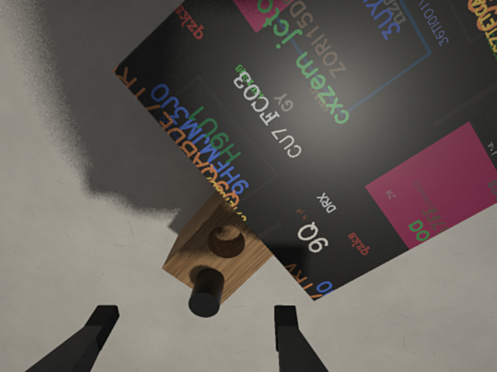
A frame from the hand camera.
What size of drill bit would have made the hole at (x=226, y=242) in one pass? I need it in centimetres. 2cm
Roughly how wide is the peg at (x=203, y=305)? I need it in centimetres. 2cm
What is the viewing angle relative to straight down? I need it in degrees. 23 deg
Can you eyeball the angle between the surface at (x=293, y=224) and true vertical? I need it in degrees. 90 deg
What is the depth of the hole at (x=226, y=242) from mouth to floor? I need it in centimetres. 2cm
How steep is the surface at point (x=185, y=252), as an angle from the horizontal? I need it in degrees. 0 deg
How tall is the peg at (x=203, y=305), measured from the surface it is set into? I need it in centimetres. 2cm
